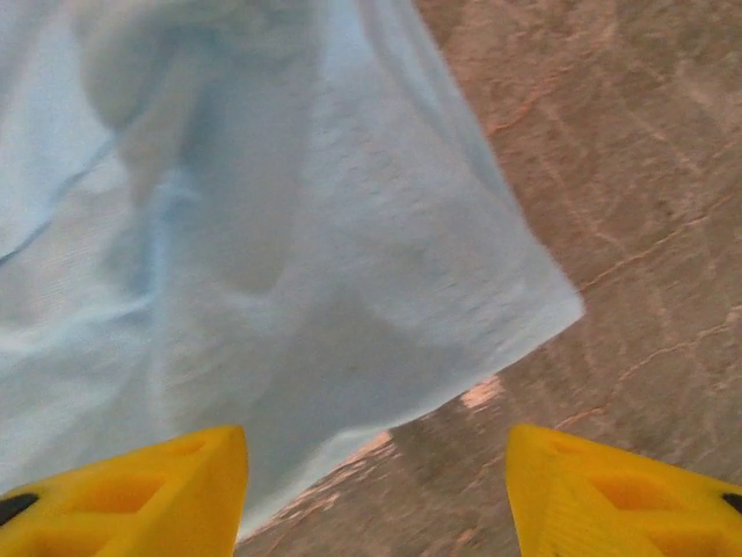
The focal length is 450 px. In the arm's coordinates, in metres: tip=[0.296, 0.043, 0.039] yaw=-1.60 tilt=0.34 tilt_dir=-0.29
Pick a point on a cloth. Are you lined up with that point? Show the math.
Cloth: pixel (263, 231)
Spot straight below the gripper: (368, 396)
Gap right in the image ≈ -0.025 m
Gap up in the image ≈ 0.043 m
Image right, in the arm's axes = (cos(yaw), sin(yaw)) = (cos(-1.60), sin(-1.60)) = (-0.029, -1.000)
Image up, in the arm's axes = (-sin(yaw), cos(yaw)) = (1.000, -0.029)
Move = gap right · image right + gap up · image up = -0.025 · (-0.029, -1.000) + 0.043 · (1.000, -0.029) = (0.044, 0.024) m
Goal = tip + move = (0.296, 0.043) + (0.044, 0.024) = (0.340, 0.067) m
Distance to move = √(0.044² + 0.024²) = 0.050 m
Lined up (within 0.02 m)? 0.050 ≥ 0.02, so no
